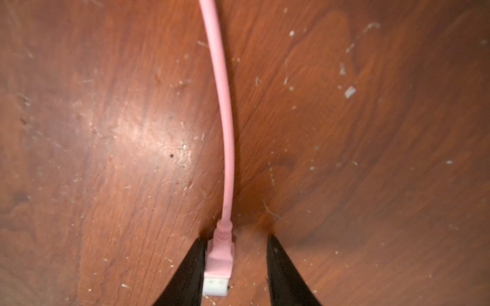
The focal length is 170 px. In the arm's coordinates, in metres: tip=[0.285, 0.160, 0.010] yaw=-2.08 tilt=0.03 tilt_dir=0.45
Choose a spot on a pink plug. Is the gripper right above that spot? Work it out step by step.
Pink plug: at (219, 264)
Spot straight below the gripper: (232, 247)
Gap right in the image ≈ -0.006 m
Gap up in the image ≈ -0.001 m
Image right, in the arm's axes = (cos(yaw), sin(yaw)) = (cos(-2.08), sin(-2.08)) = (-0.487, -0.873)
Image up, in the arm's axes = (-sin(yaw), cos(yaw)) = (0.873, -0.487)
Move = gap right * image right + gap up * image up = -0.006 * (-0.487, -0.873) + (-0.001) * (0.873, -0.487) = (0.002, 0.006) m
Target = tip + move = (0.285, 0.160) + (0.002, 0.006) = (0.287, 0.166) m
Length of the move = sqrt(0.002^2 + 0.006^2) = 0.006 m
Lined up (within 0.02 m)? 0.006 < 0.02, so yes
